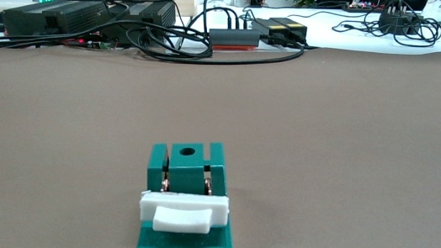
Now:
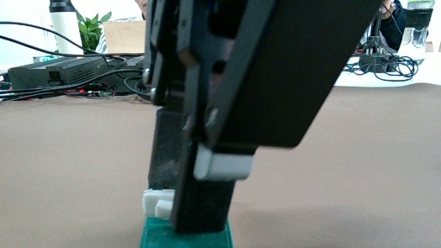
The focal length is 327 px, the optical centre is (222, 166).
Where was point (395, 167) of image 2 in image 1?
[406, 156]
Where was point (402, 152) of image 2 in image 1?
[415, 138]
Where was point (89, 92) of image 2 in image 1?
[89, 43]
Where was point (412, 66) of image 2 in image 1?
[436, 30]
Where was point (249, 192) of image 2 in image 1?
[252, 178]
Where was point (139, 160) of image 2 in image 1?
[139, 130]
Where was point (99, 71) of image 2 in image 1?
[100, 19]
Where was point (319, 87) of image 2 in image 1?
moved
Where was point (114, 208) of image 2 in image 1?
[112, 187]
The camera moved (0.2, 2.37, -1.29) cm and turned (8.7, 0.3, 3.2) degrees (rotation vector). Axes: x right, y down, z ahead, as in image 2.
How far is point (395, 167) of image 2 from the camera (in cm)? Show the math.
In image 1: (406, 156)
Lens distortion: small
With the camera's turn undone = (406, 156) rotated by (-8.7, -0.3, -3.2) degrees = (405, 196)
Shift in y = 196 - 167 = 29 px
Pixels from centre = 196 - 166 = 30 px
Depth = (focal length * move down - pixels from centre * move ahead) / shift = (327 * 2.37 - 30 * (-1.29)) / 29 = (774.99 - (-38.7)) / 29 = 813.69 / 29 = 28.1 cm
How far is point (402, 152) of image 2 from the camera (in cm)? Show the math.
In image 1: (415, 138)
Lens distortion: small
With the camera's turn undone = (415, 138) rotated by (-8.7, -0.3, -3.2) degrees = (411, 177)
Shift in y = 177 - 152 = 25 px
Pixels from centre = 177 - 166 = 11 px
Depth = (focal length * move down - pixels from centre * move ahead) / shift = (327 * 2.37 - 11 * (-1.29)) / 25 = (774.99 - (-14.19)) / 25 = 789.18 / 25 = 31.6 cm
